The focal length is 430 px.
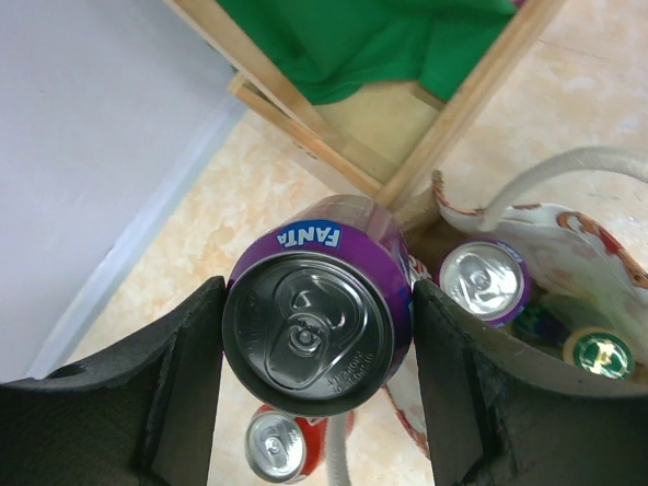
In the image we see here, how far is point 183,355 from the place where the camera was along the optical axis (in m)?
0.095

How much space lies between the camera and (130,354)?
85 millimetres

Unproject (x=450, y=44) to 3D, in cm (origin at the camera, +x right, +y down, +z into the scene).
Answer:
(12.1, -19.1, 40.5)

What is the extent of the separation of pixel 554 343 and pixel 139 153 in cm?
46.1

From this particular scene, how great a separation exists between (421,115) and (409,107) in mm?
16

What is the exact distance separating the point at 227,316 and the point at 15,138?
38.4cm

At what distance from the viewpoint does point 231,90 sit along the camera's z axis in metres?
0.475

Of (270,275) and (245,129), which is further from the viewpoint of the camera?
(245,129)

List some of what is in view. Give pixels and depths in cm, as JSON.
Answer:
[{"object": "green can", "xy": [599, 351], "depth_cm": 20.4}, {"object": "purple Fanta can", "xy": [315, 327], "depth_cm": 12.9}]

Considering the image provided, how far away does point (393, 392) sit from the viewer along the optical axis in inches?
11.38

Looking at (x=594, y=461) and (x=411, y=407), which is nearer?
(x=594, y=461)

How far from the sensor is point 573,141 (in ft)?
1.277

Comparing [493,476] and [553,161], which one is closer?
[493,476]

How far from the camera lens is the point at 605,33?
1.282ft

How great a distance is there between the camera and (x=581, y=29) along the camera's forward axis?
39.9 cm

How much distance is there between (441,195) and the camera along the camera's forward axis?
277mm

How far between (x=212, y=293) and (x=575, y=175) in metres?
0.374

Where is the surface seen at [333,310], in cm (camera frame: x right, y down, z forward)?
(0.3, 2.0, 12.8)
